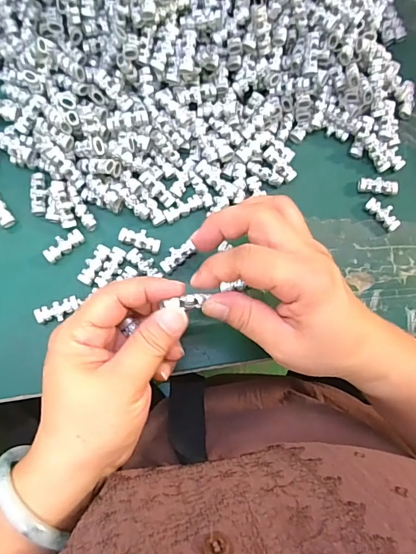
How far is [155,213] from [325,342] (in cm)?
16.1

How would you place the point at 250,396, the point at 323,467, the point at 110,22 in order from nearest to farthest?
the point at 323,467
the point at 110,22
the point at 250,396

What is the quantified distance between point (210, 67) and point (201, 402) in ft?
0.840

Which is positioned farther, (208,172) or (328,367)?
(208,172)

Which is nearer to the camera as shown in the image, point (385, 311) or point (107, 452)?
point (107, 452)

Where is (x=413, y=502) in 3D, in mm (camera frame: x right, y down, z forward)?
(95, 105, 182)

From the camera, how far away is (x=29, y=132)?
319mm

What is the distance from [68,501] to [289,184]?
0.264 m

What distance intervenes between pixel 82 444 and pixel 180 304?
90mm

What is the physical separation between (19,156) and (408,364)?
0.988ft

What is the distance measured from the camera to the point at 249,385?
38.0 cm

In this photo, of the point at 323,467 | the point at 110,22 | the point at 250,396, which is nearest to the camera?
the point at 323,467

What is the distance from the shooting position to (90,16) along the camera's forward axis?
1.026 ft

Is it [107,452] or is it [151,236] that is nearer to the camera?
[107,452]

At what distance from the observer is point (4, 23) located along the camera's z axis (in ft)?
1.060

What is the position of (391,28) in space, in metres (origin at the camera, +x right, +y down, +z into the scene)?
(0.154, -0.206, 0.364)

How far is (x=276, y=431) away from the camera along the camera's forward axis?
1.002 ft

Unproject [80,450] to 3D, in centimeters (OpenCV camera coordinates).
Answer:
(-6.5, 8.9, 20.7)

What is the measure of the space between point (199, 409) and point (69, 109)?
24.3cm

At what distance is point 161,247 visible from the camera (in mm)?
315

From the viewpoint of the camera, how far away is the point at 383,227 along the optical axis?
33.0cm

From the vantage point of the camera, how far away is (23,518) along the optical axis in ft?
0.673

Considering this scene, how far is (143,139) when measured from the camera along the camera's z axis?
31.8 centimetres
